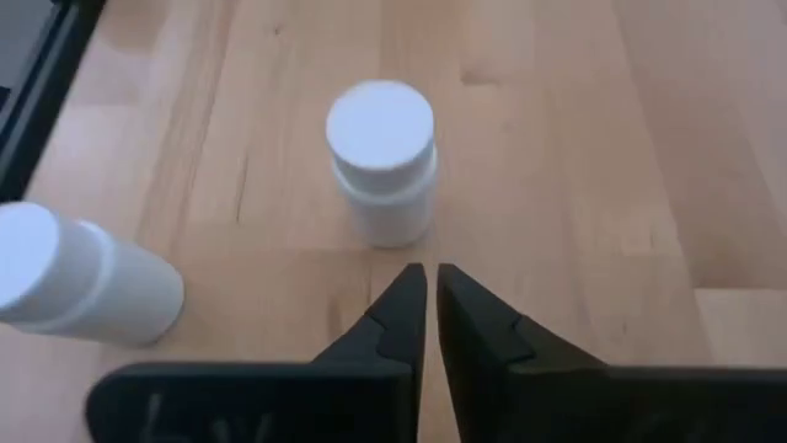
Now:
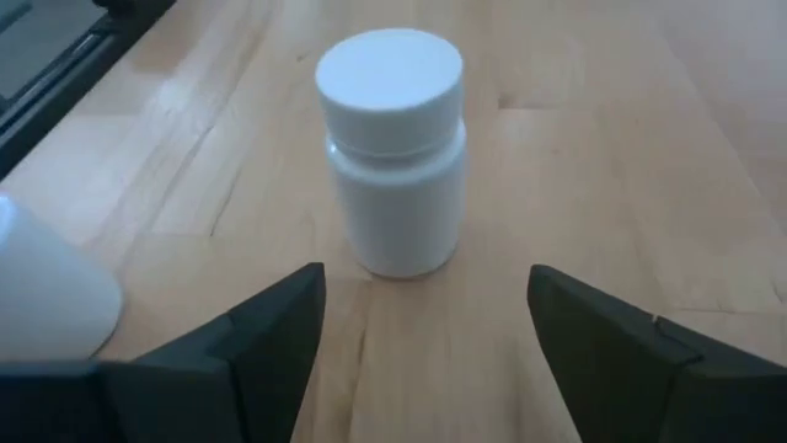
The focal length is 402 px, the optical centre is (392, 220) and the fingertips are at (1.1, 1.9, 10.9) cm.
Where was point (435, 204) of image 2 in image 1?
[414, 211]
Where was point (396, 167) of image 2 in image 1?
[387, 192]
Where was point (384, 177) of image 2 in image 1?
[379, 199]
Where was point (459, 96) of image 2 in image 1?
[431, 146]
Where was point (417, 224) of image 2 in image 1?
[403, 221]
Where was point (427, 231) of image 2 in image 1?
[410, 223]
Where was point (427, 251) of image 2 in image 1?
[410, 233]
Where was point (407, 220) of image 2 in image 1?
[396, 220]
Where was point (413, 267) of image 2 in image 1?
[401, 242]
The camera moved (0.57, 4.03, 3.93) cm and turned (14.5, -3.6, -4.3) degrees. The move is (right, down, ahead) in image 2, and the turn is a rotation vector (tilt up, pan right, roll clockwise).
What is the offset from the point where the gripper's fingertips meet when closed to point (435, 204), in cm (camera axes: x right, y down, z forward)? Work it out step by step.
In image 1: (414, 211)
Lens distortion: small
Without the rotation = (414, 211) rotated by (-14.5, 3.6, 4.3) degrees = (437, 317)
Parallax in y = 317 - 204 = 113 px
Pixels from centre = 317 - 220 = 97 px
Depth = (focal length * move down - pixels from centre * move ahead) / parallax = (402 * 4.03 - 97 * 3.93) / 113 = (1620.06 - 381.21) / 113 = 1238.85 / 113 = 11.0 cm
Right of the camera = (x - centre x) * depth / focal length = (435 - 392) * 11.0 / 402 = 1.2 cm
Down from the camera = (y - centre y) * depth / focal length = (204 - 220) * 11.0 / 402 = -0.4 cm
From the fingertips = (right, down, depth) - fingertips = (1.2, -0.4, 11.0) - (1.1, 1.9, 10.9) = (0.1, -2.3, 0.1) cm
Between the fingers? no
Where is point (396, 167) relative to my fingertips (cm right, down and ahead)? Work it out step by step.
In image 1: (387, 192)
Lens distortion: small
Without the rotation = (387, 192) rotated by (-14.5, 3.6, 4.3) degrees = (411, 295)
Parallax in y = 295 - 167 = 128 px
Pixels from centre = 295 - 220 = 75 px
Depth = (focal length * move down - pixels from centre * move ahead) / parallax = (402 * 4.03 - 75 * 3.93) / 128 = (1620.06 - 294.75) / 128 = 1325.31 / 128 = 10.4 cm
Right of the camera = (x - centre x) * depth / focal length = (396 - 392) * 10.4 / 402 = 0.1 cm
Down from the camera = (y - centre y) * depth / focal length = (167 - 220) * 10.4 / 402 = -1.4 cm
From the fingertips = (right, down, depth) - fingertips = (0.1, -1.4, 10.4) - (1.1, 1.9, 10.9) = (-1.0, -3.3, -0.5) cm
Between the fingers? no
